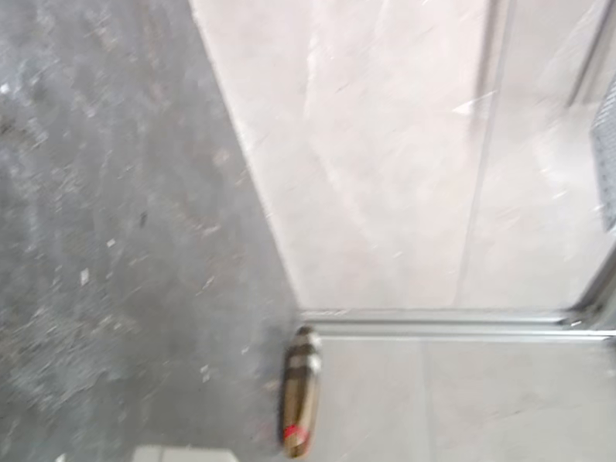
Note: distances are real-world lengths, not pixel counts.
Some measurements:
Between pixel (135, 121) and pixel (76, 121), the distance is 5.9 cm.
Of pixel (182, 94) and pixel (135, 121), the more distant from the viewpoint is pixel (182, 94).
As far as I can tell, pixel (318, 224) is 67.1 cm from the camera.
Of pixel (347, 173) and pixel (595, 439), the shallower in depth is pixel (347, 173).
